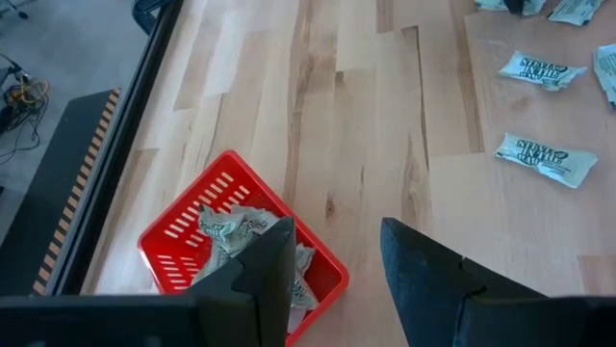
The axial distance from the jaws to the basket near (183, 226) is 147 mm.
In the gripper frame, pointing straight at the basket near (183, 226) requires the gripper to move down.
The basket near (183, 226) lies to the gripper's left.
